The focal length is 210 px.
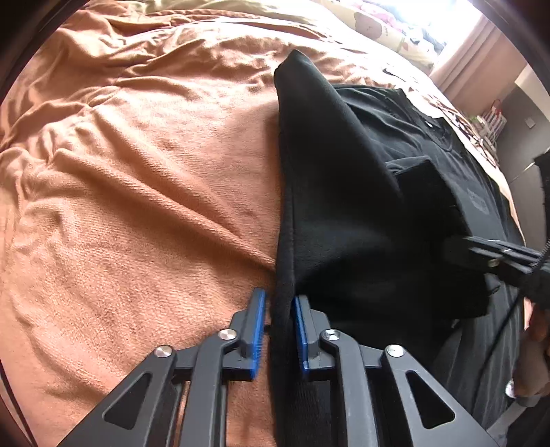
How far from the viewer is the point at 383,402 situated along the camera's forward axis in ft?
0.16

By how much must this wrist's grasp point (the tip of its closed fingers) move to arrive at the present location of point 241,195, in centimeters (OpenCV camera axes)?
(-2.3, -6.4, 0.9)

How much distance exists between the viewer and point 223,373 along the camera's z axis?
6.3 centimetres

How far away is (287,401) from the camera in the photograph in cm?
8.8

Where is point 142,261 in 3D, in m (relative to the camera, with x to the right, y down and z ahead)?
(-0.078, 0.013, 0.104)

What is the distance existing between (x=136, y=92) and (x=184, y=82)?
6.2 centimetres

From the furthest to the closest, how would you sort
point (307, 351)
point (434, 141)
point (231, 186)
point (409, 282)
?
point (434, 141) > point (231, 186) > point (409, 282) > point (307, 351)

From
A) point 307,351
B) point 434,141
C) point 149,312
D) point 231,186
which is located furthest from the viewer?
point 434,141

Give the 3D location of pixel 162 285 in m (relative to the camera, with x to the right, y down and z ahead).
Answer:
(-0.062, 0.025, 0.102)

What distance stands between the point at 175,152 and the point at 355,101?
0.791ft

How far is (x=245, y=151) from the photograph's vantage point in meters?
0.16

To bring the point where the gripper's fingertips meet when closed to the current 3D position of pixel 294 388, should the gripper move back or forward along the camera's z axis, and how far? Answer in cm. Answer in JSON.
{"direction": "back", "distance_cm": 4.0}

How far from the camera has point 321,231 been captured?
0.401 feet

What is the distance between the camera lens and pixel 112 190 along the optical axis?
0.365ft

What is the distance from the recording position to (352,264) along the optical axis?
115mm

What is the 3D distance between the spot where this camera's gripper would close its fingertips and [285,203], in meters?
0.06

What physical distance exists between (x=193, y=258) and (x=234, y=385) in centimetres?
7.3

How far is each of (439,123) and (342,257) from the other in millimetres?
437

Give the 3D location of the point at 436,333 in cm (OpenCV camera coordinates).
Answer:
(11.8, 7.0, 11.1)

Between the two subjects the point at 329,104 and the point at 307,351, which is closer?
the point at 307,351

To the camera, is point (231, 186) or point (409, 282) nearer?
point (409, 282)

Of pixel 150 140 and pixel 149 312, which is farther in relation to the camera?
pixel 150 140

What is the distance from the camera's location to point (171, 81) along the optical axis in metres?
0.18

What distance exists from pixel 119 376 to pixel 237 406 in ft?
0.22

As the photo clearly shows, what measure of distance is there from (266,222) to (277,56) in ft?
0.93

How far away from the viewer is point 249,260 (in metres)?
0.12

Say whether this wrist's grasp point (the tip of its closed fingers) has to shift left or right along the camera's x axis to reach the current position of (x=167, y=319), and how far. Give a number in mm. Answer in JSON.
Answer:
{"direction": "left", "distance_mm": 56}
